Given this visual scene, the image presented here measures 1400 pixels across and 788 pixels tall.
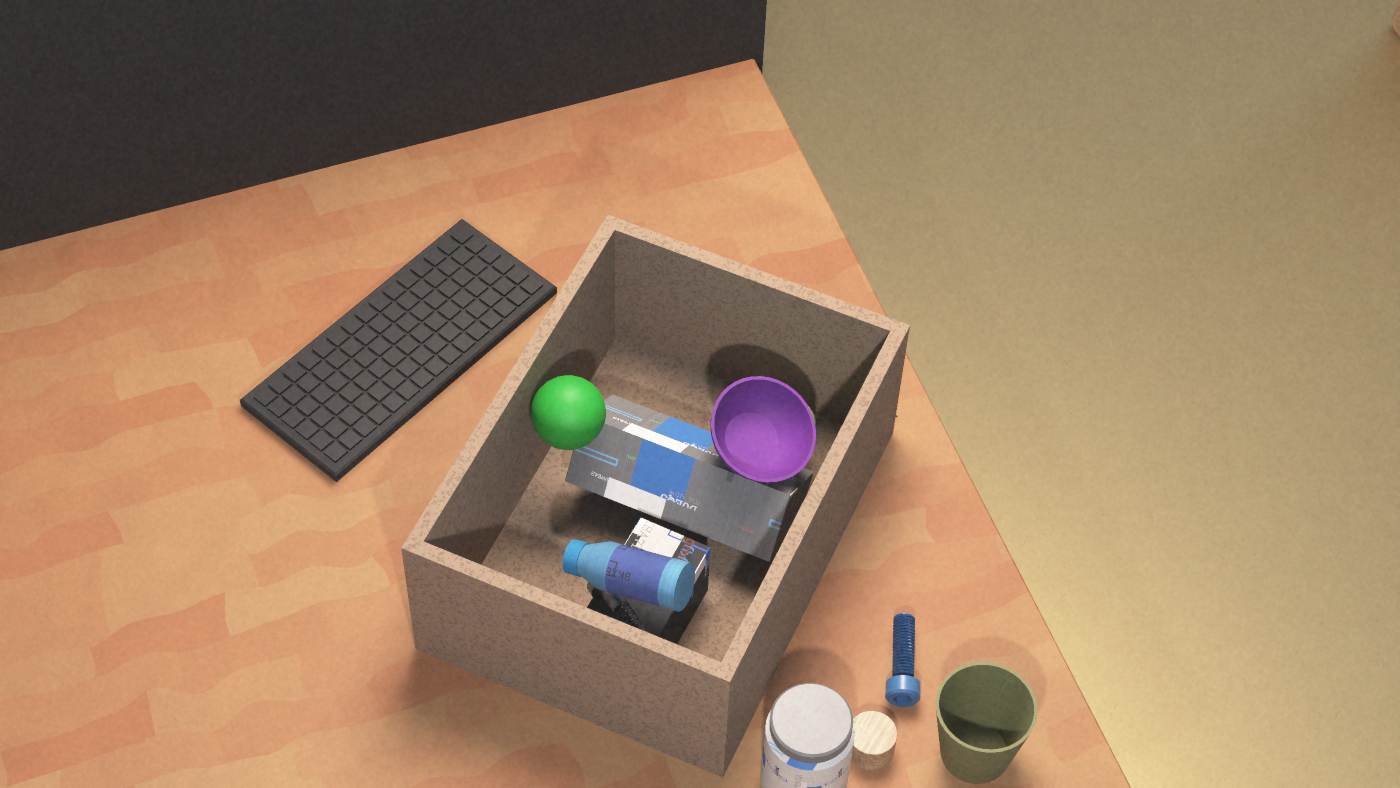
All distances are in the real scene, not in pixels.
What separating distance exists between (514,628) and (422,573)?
9.0 centimetres

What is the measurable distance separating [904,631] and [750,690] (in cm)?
17.0

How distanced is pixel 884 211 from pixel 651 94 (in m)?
0.827

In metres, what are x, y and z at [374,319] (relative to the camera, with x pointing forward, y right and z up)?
(2.359, -0.316, 0.072)

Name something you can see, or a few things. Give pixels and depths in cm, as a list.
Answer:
- bolt (903, 664): 214.3 cm
- jar (808, 739): 199.2 cm

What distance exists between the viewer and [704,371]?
2347 millimetres

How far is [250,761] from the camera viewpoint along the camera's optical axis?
2099 millimetres

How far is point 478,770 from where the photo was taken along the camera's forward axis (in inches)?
82.64

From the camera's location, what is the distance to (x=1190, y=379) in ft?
10.418

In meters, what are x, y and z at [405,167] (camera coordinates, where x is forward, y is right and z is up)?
(2.495, -0.302, 0.232)

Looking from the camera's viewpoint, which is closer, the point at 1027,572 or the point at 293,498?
the point at 293,498

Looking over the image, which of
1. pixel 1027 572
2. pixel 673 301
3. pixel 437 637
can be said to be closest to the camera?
pixel 437 637

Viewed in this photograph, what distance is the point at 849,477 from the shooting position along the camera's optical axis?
2.164 metres

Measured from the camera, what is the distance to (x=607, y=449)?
219.6 cm

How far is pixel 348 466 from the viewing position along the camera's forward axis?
2.266 metres

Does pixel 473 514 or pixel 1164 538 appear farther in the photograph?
pixel 1164 538

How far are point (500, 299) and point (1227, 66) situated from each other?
1.523 meters

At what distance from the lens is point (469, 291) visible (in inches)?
93.82
